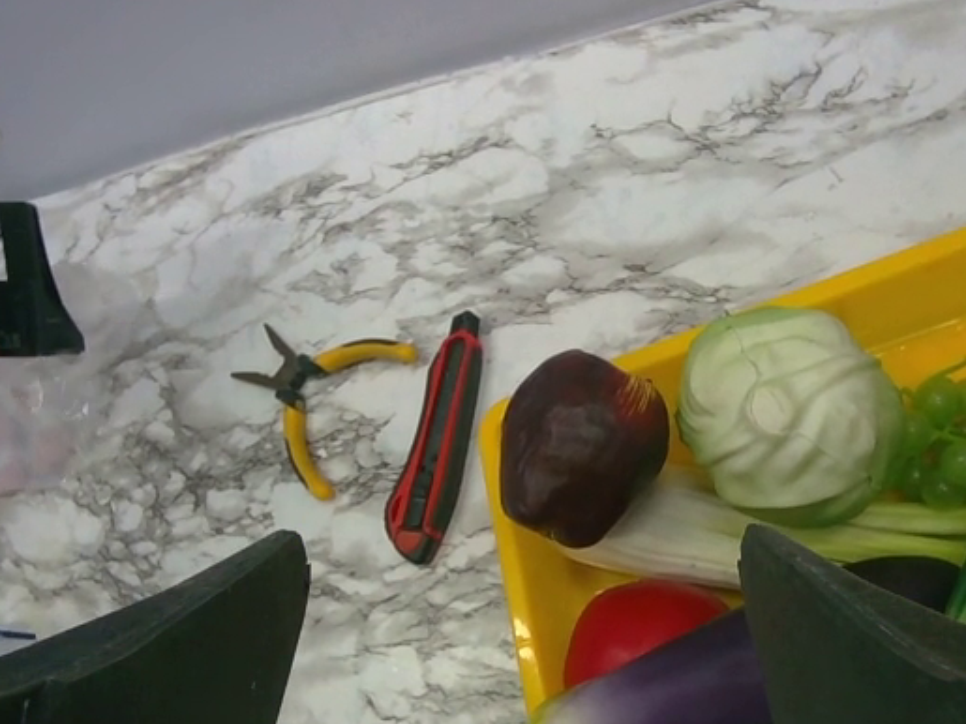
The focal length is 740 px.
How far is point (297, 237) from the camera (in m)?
0.58
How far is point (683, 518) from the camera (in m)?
0.34
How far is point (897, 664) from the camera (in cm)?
8.1
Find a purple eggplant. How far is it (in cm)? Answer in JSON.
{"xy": [689, 696], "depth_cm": 25.7}
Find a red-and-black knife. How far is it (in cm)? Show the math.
Location: (422, 501)
Edges: (405, 556), (479, 322)
Span in the image = √((479 - 405)² + (556 - 322)²) = 245 px
Actual span ≈ 15.4 cm
Depth = focal length × actual span / span in the image = 740 × 15.4 / 245 = 46.5 cm
